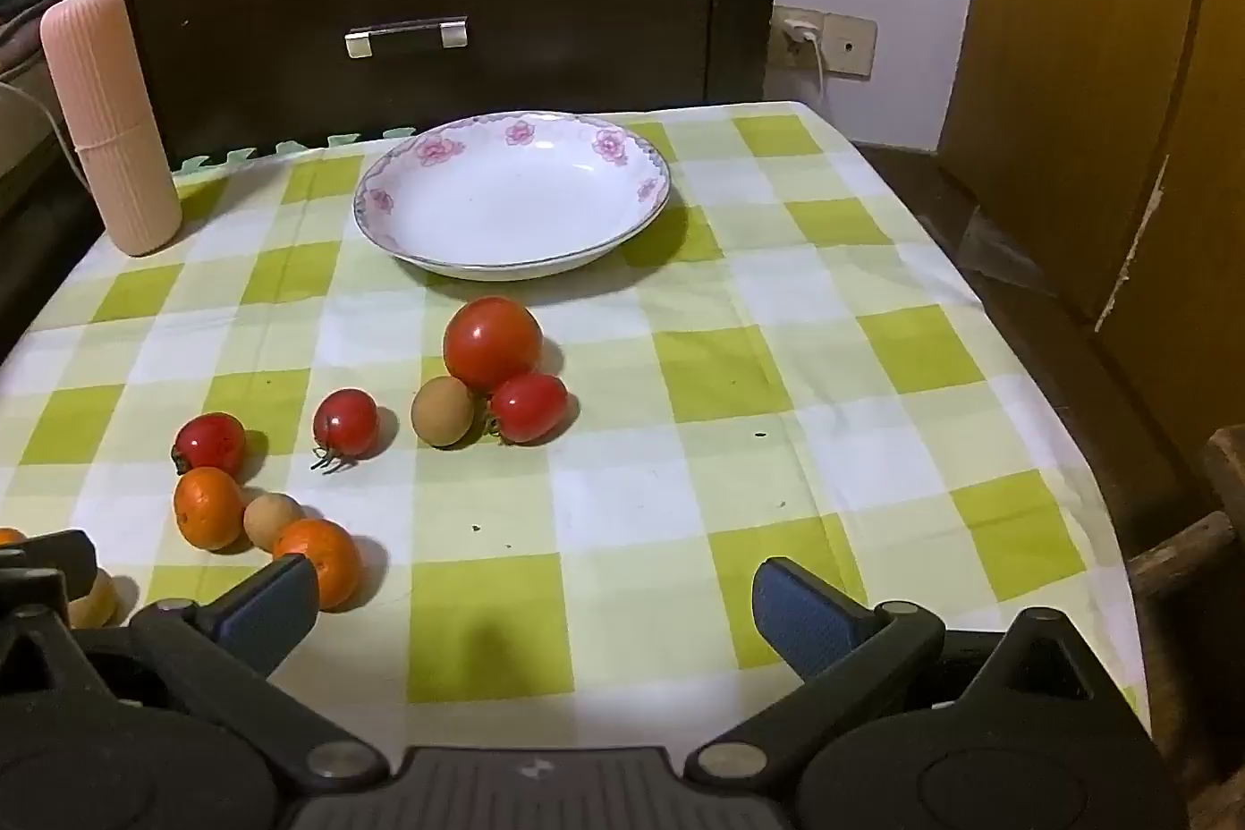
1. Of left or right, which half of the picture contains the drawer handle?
left
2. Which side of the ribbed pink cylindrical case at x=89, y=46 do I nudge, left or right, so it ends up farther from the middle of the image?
right
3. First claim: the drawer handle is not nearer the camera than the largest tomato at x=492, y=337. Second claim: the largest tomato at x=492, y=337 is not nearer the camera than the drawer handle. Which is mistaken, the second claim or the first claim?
the second claim
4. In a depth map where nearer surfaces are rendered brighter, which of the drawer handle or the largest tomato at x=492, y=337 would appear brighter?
the largest tomato
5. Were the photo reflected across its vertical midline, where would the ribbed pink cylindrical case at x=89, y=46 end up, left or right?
right
